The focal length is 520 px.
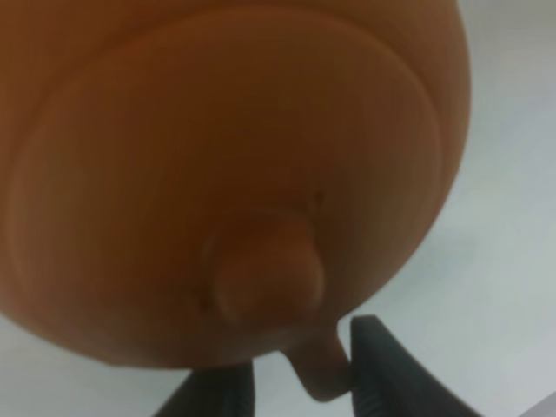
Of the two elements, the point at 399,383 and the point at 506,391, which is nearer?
the point at 399,383

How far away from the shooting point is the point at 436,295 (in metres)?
0.209

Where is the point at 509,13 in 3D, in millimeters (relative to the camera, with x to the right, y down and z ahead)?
(61, -52, 139)

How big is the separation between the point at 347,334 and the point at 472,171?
0.076 metres

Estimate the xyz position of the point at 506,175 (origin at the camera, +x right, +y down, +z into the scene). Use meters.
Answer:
(0.078, -0.012, 0.179)

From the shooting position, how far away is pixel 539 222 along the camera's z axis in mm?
201

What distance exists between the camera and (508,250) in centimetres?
20.6

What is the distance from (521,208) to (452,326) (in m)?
0.062

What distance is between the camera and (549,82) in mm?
159

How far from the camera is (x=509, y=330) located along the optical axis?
9.59 inches

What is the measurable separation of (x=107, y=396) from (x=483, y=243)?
146mm

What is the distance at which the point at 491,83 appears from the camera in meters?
0.152

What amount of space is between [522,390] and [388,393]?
24.3 centimetres

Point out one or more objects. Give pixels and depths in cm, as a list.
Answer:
- loop handle (317, 373): 10.6 cm

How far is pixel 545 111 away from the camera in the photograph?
0.545 feet

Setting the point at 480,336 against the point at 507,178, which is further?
the point at 480,336

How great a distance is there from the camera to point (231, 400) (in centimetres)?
8.5

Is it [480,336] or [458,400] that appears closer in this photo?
[458,400]
